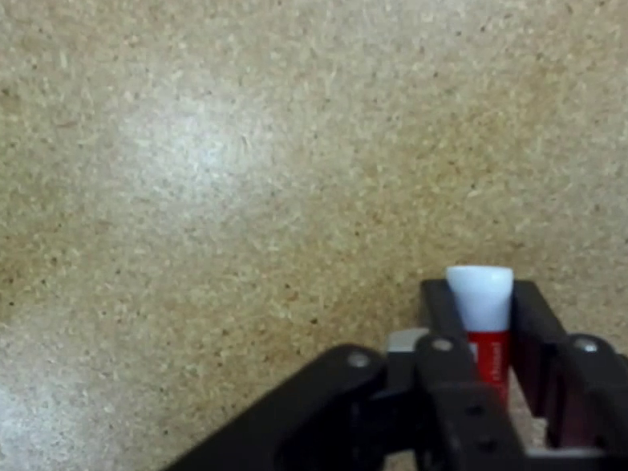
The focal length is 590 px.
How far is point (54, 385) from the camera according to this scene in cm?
18.1

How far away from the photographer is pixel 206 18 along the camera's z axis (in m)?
0.177

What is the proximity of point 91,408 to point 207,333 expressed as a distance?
0.040m

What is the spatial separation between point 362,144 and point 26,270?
0.105 m

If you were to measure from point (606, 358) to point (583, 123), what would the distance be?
80 millimetres

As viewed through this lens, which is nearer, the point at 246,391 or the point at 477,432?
the point at 477,432

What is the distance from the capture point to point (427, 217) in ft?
0.563

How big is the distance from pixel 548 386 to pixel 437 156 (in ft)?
0.241

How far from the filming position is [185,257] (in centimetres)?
17.8

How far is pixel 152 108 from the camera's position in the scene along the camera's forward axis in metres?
0.178

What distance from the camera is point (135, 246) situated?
0.179 m

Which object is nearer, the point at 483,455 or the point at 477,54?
the point at 483,455

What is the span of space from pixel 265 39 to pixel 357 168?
46 mm

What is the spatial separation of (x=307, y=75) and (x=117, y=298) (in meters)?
0.086

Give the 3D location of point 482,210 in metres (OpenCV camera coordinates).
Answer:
(0.050, -0.007, 0.170)

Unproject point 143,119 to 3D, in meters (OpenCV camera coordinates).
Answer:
(-0.049, -0.034, 0.178)

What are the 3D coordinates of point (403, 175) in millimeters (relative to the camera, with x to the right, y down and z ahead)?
(27, -18, 172)

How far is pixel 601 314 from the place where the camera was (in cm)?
16.8

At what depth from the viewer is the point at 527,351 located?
144 mm

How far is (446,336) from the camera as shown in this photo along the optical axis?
128 millimetres

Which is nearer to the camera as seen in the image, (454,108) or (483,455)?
(483,455)
